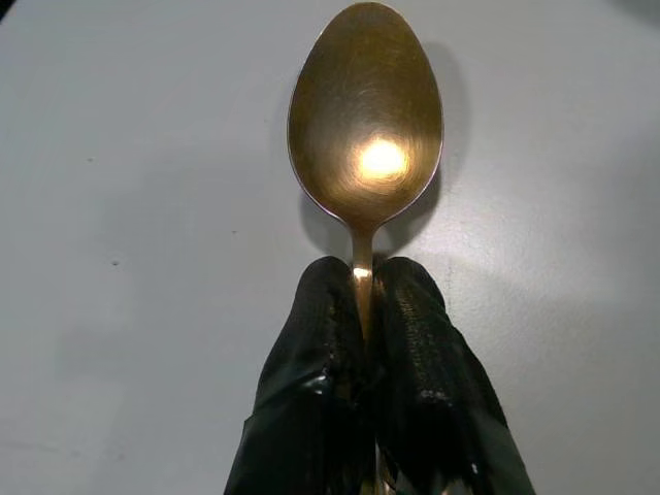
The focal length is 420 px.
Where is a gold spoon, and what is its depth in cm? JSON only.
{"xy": [367, 133], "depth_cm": 10.8}
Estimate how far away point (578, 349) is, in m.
0.096
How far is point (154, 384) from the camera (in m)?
0.117
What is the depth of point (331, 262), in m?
0.091
